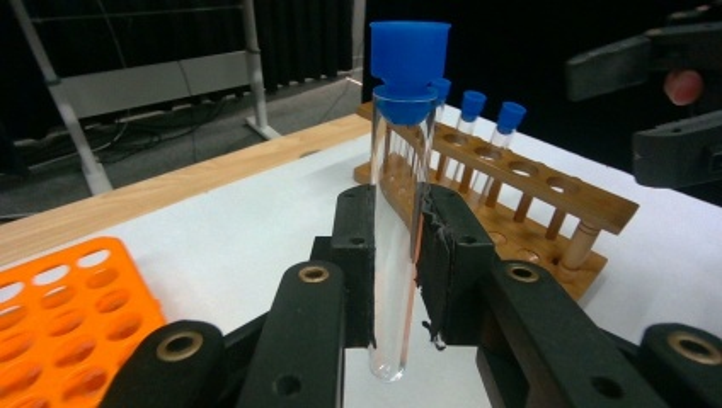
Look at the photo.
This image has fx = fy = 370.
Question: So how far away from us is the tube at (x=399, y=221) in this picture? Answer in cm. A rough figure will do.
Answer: 8 centimeters

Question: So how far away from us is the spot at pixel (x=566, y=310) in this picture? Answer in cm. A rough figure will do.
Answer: 6 centimeters

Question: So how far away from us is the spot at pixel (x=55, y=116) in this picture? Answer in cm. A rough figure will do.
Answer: 172 centimeters

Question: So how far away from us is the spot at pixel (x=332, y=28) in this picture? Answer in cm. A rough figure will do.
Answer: 242 centimeters

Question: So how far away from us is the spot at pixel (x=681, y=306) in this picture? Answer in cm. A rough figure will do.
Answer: 28 centimeters

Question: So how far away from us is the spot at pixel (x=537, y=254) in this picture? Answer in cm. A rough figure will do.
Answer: 30 centimeters

